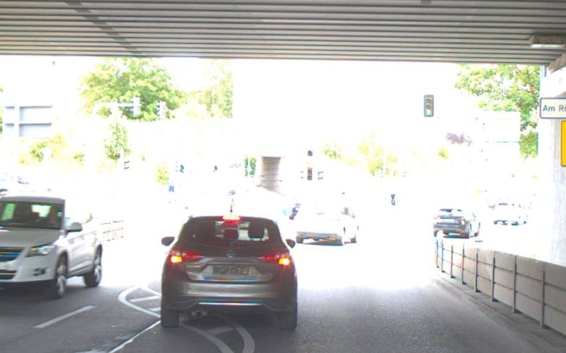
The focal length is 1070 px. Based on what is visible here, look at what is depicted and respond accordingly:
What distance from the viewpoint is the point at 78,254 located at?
18.5 m

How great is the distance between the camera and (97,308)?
53.7 feet

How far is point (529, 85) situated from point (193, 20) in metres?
25.6

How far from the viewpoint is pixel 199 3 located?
1901cm

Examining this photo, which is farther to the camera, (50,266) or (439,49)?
(439,49)

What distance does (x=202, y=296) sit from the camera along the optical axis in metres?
12.8

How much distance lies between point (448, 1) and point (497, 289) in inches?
187

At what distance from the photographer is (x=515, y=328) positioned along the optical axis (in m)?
13.8

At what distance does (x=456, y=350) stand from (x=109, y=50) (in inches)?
576

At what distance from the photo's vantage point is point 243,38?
22769 mm

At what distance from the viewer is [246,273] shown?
12950 millimetres

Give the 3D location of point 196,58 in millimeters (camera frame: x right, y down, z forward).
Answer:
(-2072, -2704, 25919)

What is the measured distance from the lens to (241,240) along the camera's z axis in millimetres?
13151

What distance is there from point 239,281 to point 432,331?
285cm

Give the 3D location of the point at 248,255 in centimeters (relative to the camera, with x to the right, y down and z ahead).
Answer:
(-42, 92, 1303)

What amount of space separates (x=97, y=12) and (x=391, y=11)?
17.8ft

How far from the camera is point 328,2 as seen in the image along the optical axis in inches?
737

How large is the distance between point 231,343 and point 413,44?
39.6 feet

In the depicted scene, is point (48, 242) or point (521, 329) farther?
point (48, 242)

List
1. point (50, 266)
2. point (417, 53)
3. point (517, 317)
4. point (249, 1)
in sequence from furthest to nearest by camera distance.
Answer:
1. point (417, 53)
2. point (249, 1)
3. point (50, 266)
4. point (517, 317)

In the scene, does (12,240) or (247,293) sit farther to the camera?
(12,240)

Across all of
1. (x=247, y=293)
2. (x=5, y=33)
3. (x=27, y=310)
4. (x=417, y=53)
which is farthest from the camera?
(x=417, y=53)

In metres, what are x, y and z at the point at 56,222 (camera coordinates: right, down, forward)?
(-4.10, 0.79, 19.58)
